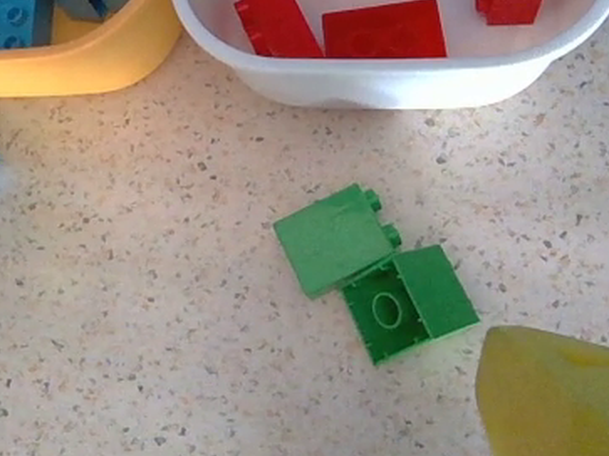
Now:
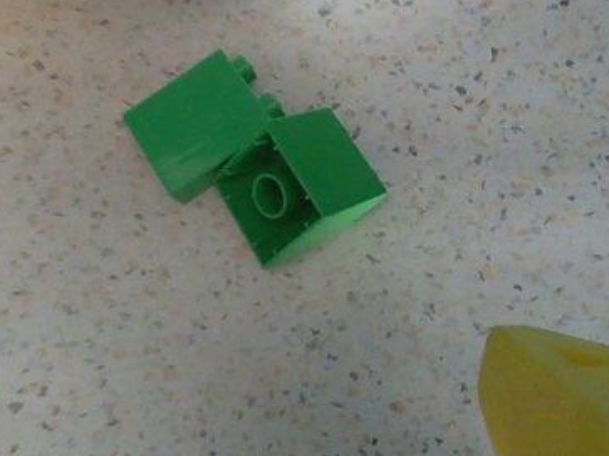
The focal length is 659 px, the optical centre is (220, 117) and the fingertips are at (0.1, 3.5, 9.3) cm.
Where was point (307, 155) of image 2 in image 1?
[423, 286]
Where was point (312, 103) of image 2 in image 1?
[424, 234]
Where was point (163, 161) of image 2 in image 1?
[302, 266]
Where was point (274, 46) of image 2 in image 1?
[397, 182]
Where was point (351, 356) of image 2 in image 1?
[435, 447]
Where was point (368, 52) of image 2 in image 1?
[473, 200]
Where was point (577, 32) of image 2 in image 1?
out of view
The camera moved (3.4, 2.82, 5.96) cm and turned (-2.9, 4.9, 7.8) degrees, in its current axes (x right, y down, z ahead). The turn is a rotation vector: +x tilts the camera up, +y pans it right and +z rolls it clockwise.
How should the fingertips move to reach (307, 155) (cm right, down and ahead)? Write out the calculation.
In image 1: (423, 286)
Lens distortion: small
Corrected for the turn = (423, 286) rotated by (2.9, -4.9, -7.8) degrees = (379, 223)
Disparity in x = 379 − 307 = 72 px
Pixels from centre = 379 − 220 = 159 px
Depth = (focal length × move right − pixels from centre × move ahead) / disparity = (659 × 3.4 − 159 × 5.96) / 72 = (2240.6 − 947.64) / 72 = 1292.96 / 72 = 18.0 cm
Right of the camera = (x − centre x) × depth / focal length = (307 − 220) × 18.0 / 659 = 2.4 cm
Down from the camera = (y − centre y) × depth / focal length = (155 − 117) × 18.0 / 659 = 1.0 cm
Offset = (right, down, depth) − fingertips = (2.4, 1.0, 18.0) − (0.1, 3.5, 9.3) = (2.3, -2.5, 8.7) cm
If I closed now, would that point be between the fingertips? no
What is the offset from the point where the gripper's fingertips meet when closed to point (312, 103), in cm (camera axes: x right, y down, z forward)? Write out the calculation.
In image 1: (424, 234)
Lens distortion: small
Corrected for the turn = (424, 234) rotated by (2.9, -4.9, -7.8) degrees = (374, 174)
Disparity in y = 174 − 103 = 71 px
Pixels from centre = 174 − 117 = 57 px
Depth = (focal length × move down − pixels from centre × move ahead) / disparity = (659 × 2.82 − 57 × 5.96) / 71 = (1858.38 − 339.72) / 71 = 1518.66 / 71 = 21.4 cm
Right of the camera = (x − centre x) × depth / focal length = (312 − 220) × 21.4 / 659 = 3.0 cm
Down from the camera = (y − centre y) × depth / focal length = (103 − 117) × 21.4 / 659 = -0.5 cm
Offset = (right, down, depth) − fingertips = (3.0, -0.5, 21.4) − (0.1, 3.5, 9.3) = (2.9, -4.0, 12.1) cm
If I closed now, would that point be between the fingertips? no
